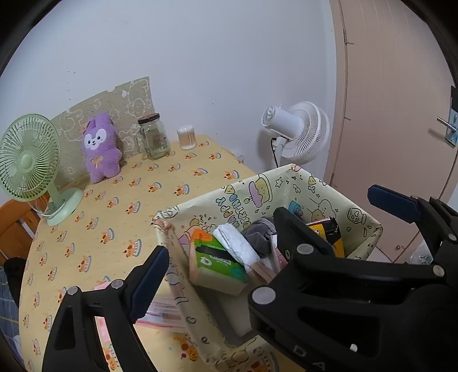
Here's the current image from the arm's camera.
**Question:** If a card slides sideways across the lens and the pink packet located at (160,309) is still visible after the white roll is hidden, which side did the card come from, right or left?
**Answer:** right

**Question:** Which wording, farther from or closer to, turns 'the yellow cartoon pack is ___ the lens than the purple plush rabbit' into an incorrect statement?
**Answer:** farther from

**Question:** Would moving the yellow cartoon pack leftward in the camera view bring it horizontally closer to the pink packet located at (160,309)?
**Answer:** yes

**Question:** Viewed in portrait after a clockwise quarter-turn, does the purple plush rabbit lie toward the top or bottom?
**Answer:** top

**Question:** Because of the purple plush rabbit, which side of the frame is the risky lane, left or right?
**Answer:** left

